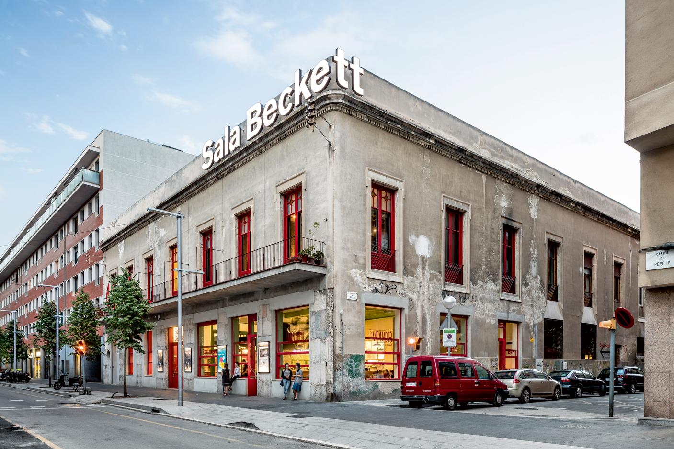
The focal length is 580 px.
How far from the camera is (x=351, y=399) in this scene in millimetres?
21375

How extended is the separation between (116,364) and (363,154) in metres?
29.6

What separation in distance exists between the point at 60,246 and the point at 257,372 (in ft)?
153

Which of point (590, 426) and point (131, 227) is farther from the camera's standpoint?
point (131, 227)

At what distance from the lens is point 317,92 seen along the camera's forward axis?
73.9ft

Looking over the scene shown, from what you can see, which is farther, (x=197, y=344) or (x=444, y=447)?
(x=197, y=344)

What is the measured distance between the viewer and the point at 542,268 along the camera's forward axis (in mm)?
32750

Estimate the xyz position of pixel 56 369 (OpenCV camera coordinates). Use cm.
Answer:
(-2928, 1516, 6047)

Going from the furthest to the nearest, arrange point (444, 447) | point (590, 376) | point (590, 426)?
point (590, 376) → point (590, 426) → point (444, 447)

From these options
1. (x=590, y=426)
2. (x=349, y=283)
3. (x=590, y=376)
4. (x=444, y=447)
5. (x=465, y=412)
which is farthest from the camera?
(x=590, y=376)

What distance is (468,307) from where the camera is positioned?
1065 inches

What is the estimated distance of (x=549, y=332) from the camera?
3275cm

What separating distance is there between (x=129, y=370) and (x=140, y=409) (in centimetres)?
2115

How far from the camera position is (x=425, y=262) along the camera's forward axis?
25.2 metres

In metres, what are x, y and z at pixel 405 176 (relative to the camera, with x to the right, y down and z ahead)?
(2.93, -2.04, 24.77)

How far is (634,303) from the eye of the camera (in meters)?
41.3

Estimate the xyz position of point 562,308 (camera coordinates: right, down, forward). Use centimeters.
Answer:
(1313, 492, 3375)

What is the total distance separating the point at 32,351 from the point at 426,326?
6809 cm

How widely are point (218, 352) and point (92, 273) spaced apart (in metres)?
28.2

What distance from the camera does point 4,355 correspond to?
66688 mm

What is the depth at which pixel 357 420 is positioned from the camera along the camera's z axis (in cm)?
1591

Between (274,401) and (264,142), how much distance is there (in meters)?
11.0

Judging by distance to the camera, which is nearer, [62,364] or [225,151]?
[225,151]
